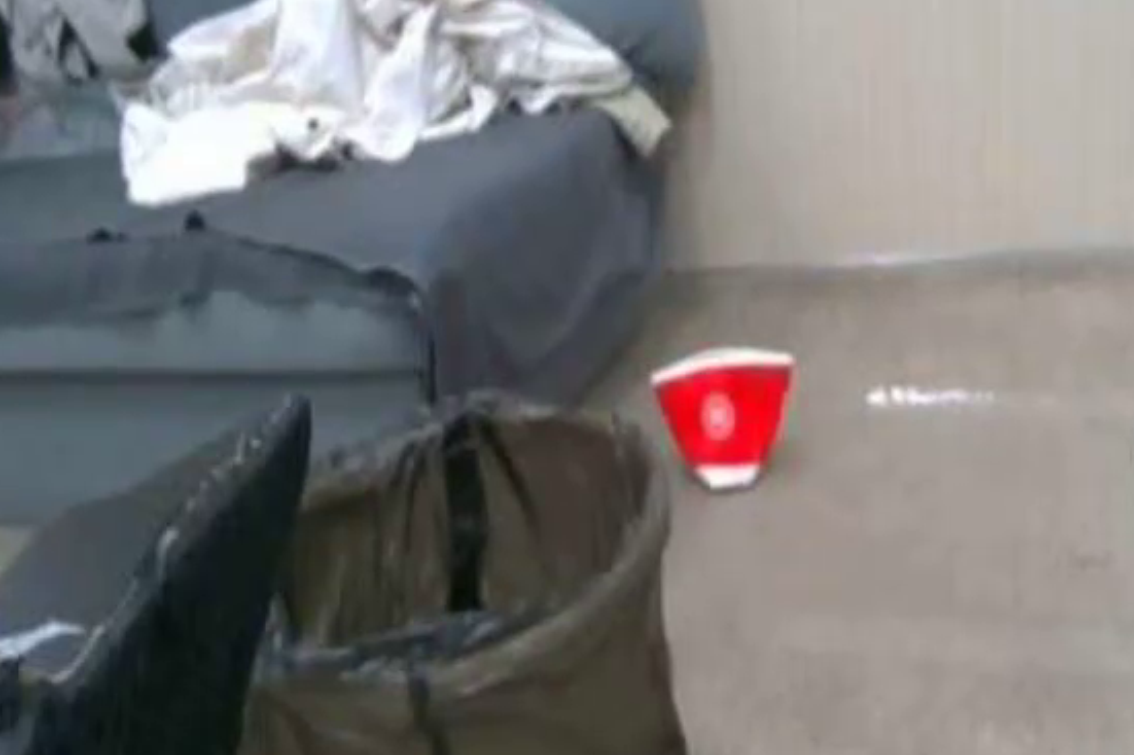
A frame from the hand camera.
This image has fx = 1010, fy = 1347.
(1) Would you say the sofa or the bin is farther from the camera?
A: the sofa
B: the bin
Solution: A
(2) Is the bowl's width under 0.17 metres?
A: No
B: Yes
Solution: B
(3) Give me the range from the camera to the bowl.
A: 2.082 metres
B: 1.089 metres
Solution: B
